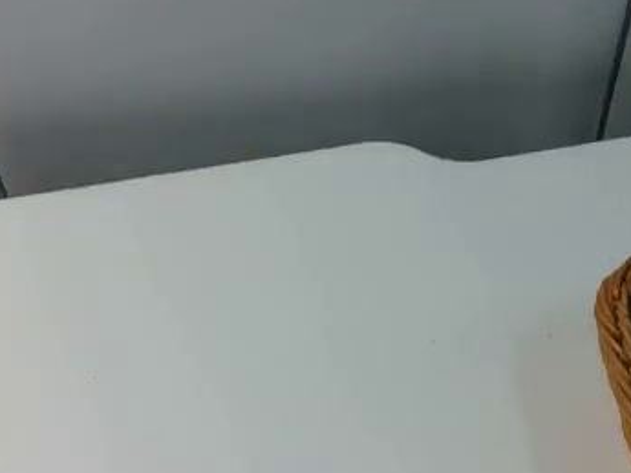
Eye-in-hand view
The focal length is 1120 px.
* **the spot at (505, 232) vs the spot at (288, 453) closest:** the spot at (288, 453)
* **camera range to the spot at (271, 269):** 0.643 m
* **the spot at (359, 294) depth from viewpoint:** 0.628 m
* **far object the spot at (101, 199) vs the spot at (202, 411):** the spot at (101, 199)
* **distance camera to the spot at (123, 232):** 0.667 m
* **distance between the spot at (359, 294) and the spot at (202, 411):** 0.113 m
